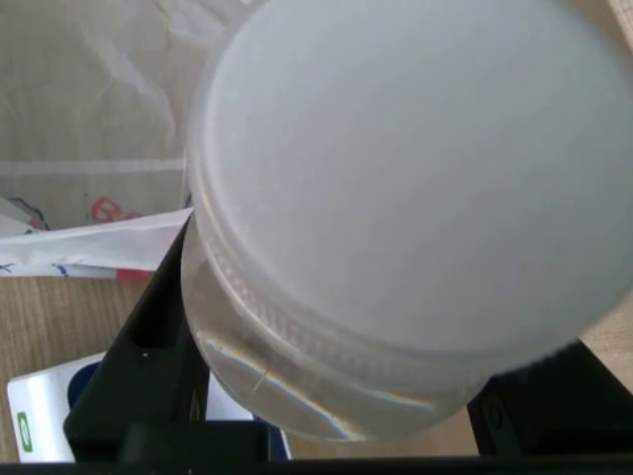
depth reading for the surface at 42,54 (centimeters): 26
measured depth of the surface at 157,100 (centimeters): 30
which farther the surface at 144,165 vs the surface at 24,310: surface at 144,165
